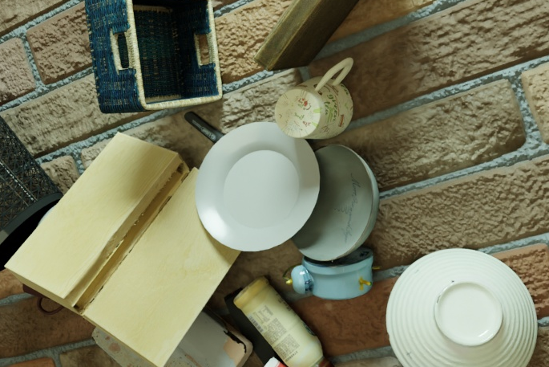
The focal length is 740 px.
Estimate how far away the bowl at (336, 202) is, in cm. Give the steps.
Edges: (349, 148), (317, 261)
Real span across the view ≈ 14.8 cm
Span in the image = sqrt((349 - 317)^2 + (261 - 148)^2) = 117 px
Depth = focal length * real span / span in the image = 740 * 14.8 / 117 = 93.6 cm
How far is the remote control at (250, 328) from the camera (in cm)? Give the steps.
Edges: (229, 293), (267, 362)
Real span across the view ≈ 11.2 cm
Span in the image = sqrt((267 - 229)^2 + (362 - 293)^2) = 79 px
Depth = focal length * real span / span in the image = 740 * 11.2 / 79 = 104.9 cm
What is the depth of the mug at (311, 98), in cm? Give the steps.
Edges: (274, 110), (352, 66)
Real span across the view ≈ 11.0 cm
Span in the image = sqrt((352 - 274)^2 + (110 - 66)^2) = 90 px
Depth = focal length * real span / span in the image = 740 * 11.0 / 90 = 90.4 cm
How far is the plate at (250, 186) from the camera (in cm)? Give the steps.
Edges: (257, 121), (257, 252)
Real span across the view ≈ 17.0 cm
Span in the image = 252 - 121 = 131 px
Depth = focal length * real span / span in the image = 740 * 17.0 / 131 = 96.0 cm
